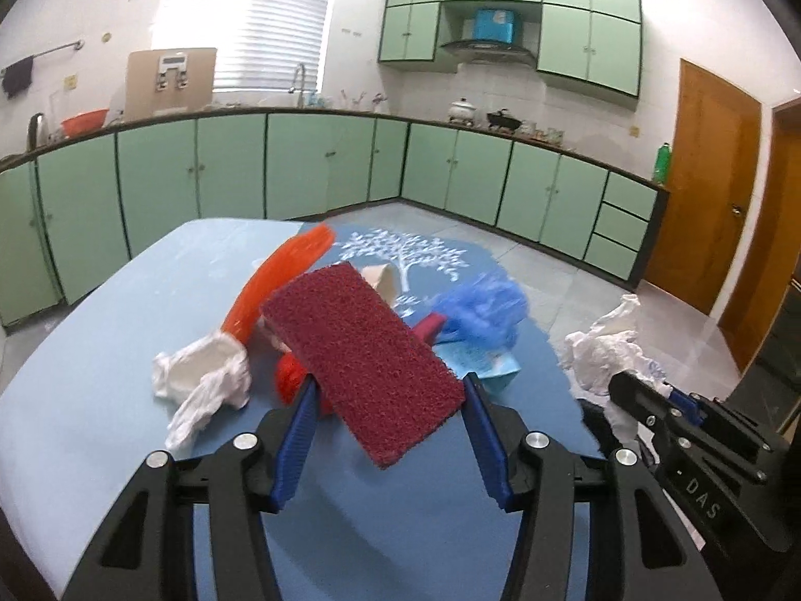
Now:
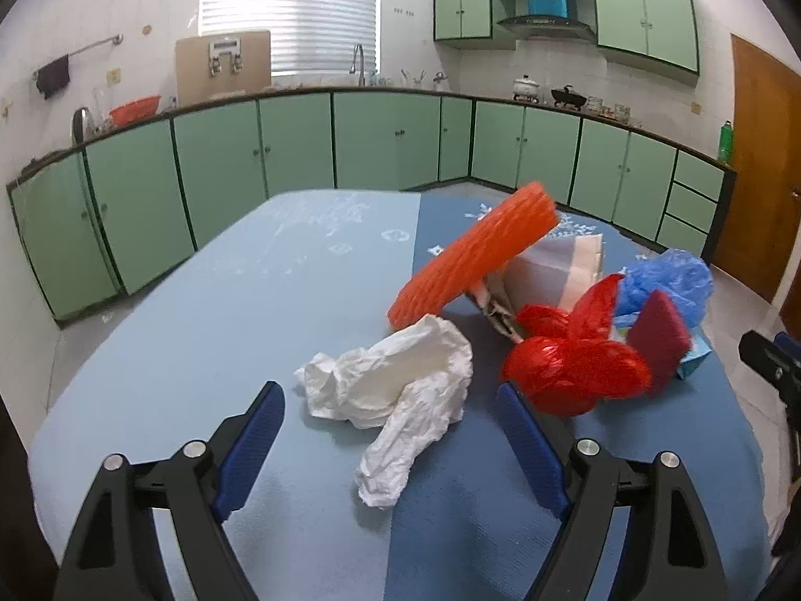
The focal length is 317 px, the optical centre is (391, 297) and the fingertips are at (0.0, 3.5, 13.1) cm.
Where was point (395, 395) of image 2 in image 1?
[197, 382]
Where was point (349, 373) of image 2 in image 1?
[168, 366]
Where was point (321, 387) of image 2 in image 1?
[159, 375]
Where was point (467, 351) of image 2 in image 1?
[240, 356]
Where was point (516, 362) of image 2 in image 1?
[279, 367]
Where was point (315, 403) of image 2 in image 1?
[157, 387]
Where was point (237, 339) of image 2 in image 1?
[126, 342]
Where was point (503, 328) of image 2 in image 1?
[275, 341]
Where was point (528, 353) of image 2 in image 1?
[285, 359]
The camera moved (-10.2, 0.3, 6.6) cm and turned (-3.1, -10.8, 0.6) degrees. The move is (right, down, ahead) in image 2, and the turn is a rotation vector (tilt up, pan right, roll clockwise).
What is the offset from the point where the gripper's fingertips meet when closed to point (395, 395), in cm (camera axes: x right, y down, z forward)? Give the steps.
In image 1: (197, 382)
Lens distortion: too large to triangulate
Depth ~ 14.7 cm
Right of the camera ~ 0.2 cm
Down from the camera ~ 4.7 cm
From the fingertips = (right, down, depth) - fingertips = (0.2, 4.7, 14.7) - (0.0, 3.5, 13.1) = (0.2, 1.2, 1.6) cm
Would the fingertips close on that exact spot? maybe
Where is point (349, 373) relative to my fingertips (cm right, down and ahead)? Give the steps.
In image 1: (168, 366)
Lens distortion: too large to triangulate
Depth ~ 14.8 cm
Right of the camera = (x - centre x) * depth / focal length = (349 - 391) * 14.8 / 317 = -2.0 cm
Down from the camera = (y - centre y) * depth / focal length = (373 - 297) * 14.8 / 317 = 3.5 cm
From the fingertips = (right, down, depth) - fingertips = (-2.0, 3.5, 14.8) - (0.0, 3.5, 13.1) = (-2.0, 0.0, 1.7) cm
Would the fingertips close on that exact spot? no
